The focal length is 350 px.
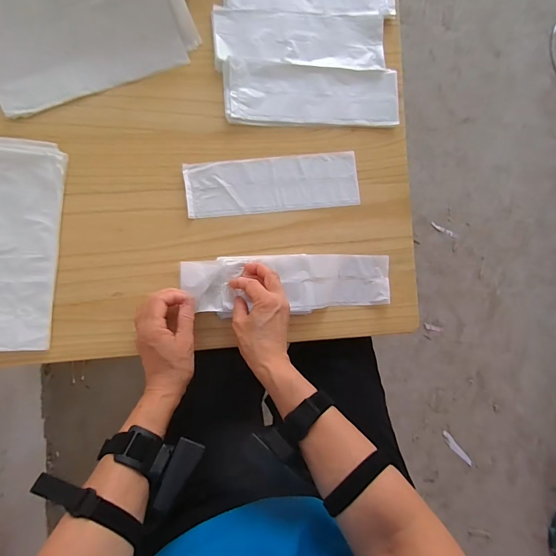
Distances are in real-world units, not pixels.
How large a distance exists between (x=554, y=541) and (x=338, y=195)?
1.234 metres

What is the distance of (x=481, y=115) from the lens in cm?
103.0

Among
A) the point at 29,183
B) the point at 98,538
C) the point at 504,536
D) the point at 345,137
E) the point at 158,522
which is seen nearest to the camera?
the point at 98,538

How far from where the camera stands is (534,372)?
40.56 inches

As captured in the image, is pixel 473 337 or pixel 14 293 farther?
pixel 473 337

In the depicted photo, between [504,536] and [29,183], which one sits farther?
[504,536]

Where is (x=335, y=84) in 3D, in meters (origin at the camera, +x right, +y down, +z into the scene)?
(0.084, -0.281, 0.514)

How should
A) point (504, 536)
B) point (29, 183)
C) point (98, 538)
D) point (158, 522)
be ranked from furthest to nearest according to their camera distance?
point (504, 536) → point (29, 183) → point (158, 522) → point (98, 538)

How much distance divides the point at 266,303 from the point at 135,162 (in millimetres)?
262

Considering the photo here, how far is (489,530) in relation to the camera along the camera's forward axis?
0.987m

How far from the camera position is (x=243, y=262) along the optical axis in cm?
47.6

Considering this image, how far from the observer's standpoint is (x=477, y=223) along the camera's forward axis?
1.036m

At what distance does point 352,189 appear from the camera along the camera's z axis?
51.1cm

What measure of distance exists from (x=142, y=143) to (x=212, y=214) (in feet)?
0.429

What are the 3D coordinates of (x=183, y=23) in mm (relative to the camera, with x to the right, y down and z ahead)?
(-124, -337, 466)

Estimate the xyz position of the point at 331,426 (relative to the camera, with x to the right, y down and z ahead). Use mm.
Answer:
(53, 147, 346)

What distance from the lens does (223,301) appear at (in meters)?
0.464

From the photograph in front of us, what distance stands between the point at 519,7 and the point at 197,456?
147.0cm

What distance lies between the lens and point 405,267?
50.9cm

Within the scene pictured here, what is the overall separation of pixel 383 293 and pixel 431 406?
684 millimetres

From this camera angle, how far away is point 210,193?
1.582 ft

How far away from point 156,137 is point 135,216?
0.112 metres

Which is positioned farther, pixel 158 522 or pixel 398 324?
pixel 398 324
